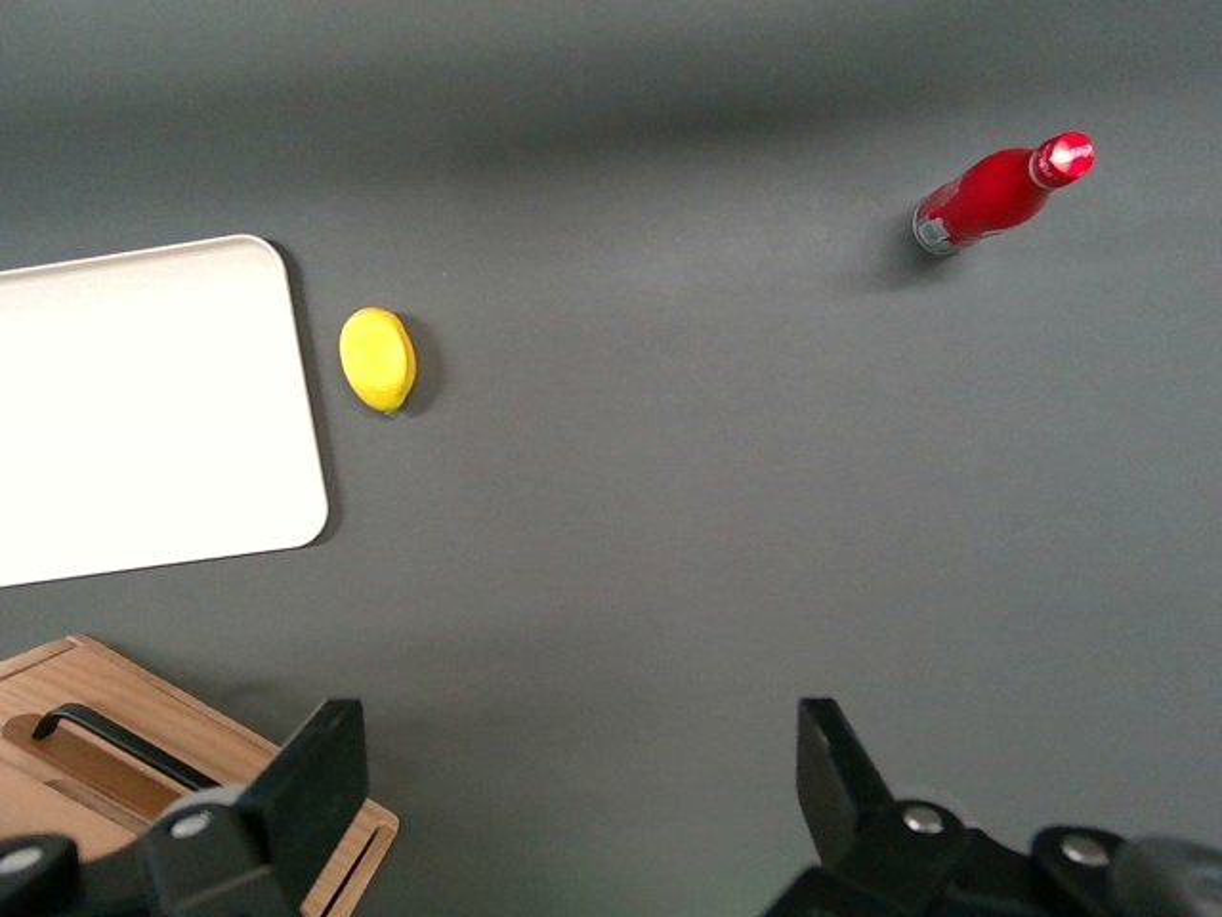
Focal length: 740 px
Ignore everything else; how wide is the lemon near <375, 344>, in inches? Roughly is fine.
2 in
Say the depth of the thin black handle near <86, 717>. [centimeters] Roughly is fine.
55 cm
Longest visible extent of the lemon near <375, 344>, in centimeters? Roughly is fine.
8 cm
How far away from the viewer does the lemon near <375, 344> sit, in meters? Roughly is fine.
0.59 m
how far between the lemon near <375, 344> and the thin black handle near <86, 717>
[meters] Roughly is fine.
0.36 m
